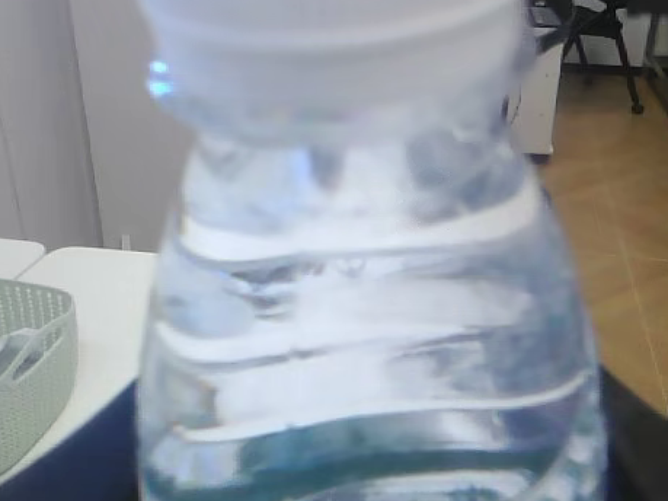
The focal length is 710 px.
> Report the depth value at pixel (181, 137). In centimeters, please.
203.3 cm
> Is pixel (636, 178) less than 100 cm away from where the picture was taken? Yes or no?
no
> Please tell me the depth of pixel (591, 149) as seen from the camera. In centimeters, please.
325.9 cm
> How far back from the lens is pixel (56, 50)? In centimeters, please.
182.2 cm
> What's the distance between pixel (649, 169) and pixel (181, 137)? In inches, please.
81.0 in
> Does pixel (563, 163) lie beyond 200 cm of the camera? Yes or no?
yes
